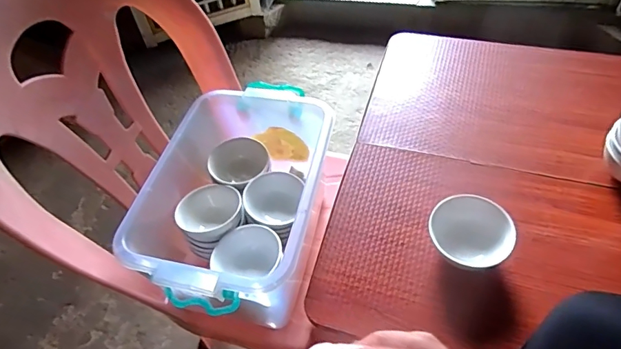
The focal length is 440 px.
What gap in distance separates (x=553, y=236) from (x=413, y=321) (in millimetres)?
218

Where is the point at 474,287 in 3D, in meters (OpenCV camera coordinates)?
(0.201, 0.138, 0.541)

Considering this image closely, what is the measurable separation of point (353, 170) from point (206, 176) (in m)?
0.254

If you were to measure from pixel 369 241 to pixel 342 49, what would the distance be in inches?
46.64

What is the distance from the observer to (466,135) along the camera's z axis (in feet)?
2.226

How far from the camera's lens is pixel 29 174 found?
4.293 feet

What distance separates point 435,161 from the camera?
65.4cm

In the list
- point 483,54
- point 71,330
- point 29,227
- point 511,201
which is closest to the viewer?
point 29,227

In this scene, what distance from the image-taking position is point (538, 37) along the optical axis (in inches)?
60.54

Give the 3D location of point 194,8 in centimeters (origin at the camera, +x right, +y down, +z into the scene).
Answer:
(-17.8, -25.3, 66.7)

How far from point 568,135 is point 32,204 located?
73.9cm

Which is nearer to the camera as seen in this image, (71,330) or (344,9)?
(71,330)

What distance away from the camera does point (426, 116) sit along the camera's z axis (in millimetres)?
702

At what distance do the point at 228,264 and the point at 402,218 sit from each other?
0.247 meters

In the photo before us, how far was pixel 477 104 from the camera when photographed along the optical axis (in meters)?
0.715

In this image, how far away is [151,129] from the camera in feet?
2.333

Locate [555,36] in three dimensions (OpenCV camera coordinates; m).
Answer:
(0.845, -0.475, 1.516)

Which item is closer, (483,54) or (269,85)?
(269,85)

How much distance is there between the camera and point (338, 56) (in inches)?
63.44

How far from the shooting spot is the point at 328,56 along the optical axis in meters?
1.612

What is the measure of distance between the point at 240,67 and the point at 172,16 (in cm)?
96.3

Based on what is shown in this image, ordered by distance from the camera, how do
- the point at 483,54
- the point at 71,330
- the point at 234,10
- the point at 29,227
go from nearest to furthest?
the point at 29,227, the point at 483,54, the point at 71,330, the point at 234,10

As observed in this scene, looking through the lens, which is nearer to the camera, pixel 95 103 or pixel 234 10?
pixel 95 103
